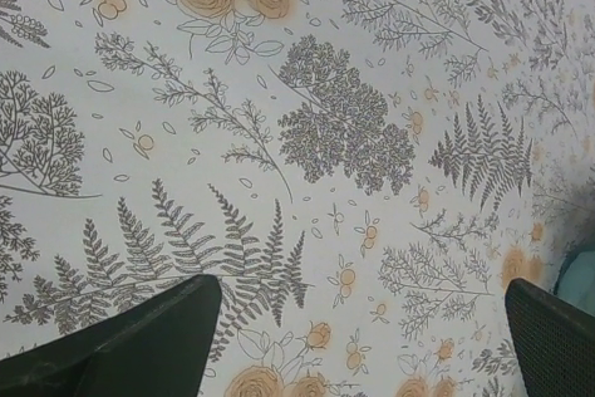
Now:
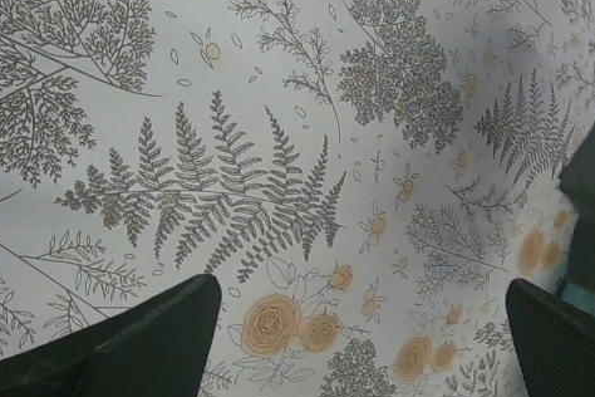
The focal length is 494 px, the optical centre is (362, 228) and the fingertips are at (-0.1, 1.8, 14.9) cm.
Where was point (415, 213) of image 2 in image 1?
[385, 257]
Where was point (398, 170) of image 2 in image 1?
[358, 219]
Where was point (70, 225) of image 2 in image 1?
[25, 340]
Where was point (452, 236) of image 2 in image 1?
[427, 272]
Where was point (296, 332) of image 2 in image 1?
out of view
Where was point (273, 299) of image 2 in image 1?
[251, 372]
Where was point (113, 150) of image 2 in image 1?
[58, 257]
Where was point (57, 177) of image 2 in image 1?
[3, 295]
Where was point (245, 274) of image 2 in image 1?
[217, 352]
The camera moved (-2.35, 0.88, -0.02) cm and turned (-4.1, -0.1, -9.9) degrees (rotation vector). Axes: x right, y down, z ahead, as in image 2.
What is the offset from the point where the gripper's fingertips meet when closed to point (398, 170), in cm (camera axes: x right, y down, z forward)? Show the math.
Match in image 1: (358, 219)
Lens distortion: small
Corrected for the turn = (358, 219) rotated by (4.1, 0.1, 9.9) degrees = (364, 183)
Parallax in x = 364 - 398 = -34 px
Pixels from centre = 364 - 362 = 2 px
Depth = (focal length * move right - pixels from centre * move ahead) / parallax = (494 * (-2.35) - 2 * (-0.02)) / (-34) = (-1160.9 - (-0.04)) / (-34) = -1160.86 / (-34) = 34.1 cm
Right of the camera = (x - centre x) * depth / focal length = (398 - 362) * 34.1 / 494 = 2.5 cm
Down from the camera = (y - centre y) * depth / focal length = (170 - 228) * 34.1 / 494 = -4.0 cm
From the fingertips = (right, down, depth) - fingertips = (2.5, -4.0, 34.1) - (-0.1, 1.8, 14.9) = (2.6, -5.8, 19.2) cm
Between the fingers? no
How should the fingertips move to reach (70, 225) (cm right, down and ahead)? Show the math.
Match in image 1: (25, 340)
Lens distortion: small
Corrected for the turn = (25, 340) rotated by (4.1, 0.1, 9.9) degrees = (18, 245)
Parallax in x = 18 - 70 = -52 px
Pixels from centre = 18 - 362 = -344 px
Depth = (focal length * move right - pixels from centre * move ahead) / parallax = (494 * (-2.35) - (-344) * (-0.02)) / (-52) = (-1160.9 - 6.88) / (-52) = -1167.78 / (-52) = 22.5 cm
Right of the camera: about -13.5 cm
Down from the camera: about -0.1 cm
From the fingertips = (right, down, depth) - fingertips = (-13.5, -0.1, 22.5) - (-0.1, 1.8, 14.9) = (-13.4, -1.9, 7.6) cm
Between the fingers? no
